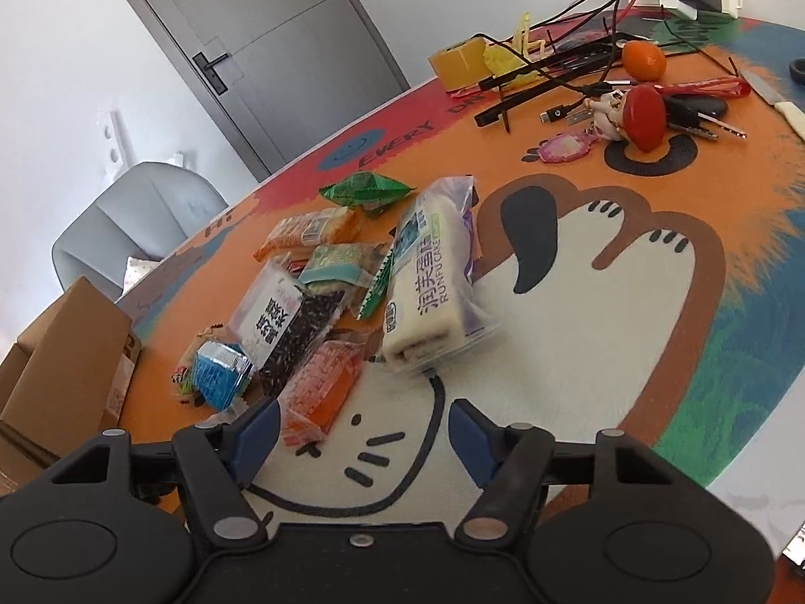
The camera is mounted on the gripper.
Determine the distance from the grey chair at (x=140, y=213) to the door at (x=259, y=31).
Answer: Best guess: 118.8 centimetres.
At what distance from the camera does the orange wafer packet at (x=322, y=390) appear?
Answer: It's 19.6 centimetres away.
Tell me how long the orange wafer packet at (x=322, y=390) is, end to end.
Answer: I'd guess 5.9 centimetres.
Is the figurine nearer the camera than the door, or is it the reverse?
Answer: That would be the figurine.
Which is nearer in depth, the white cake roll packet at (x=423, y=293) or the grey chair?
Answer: The white cake roll packet is the nearer one.
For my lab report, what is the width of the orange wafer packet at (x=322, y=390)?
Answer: About 2.7 centimetres across.
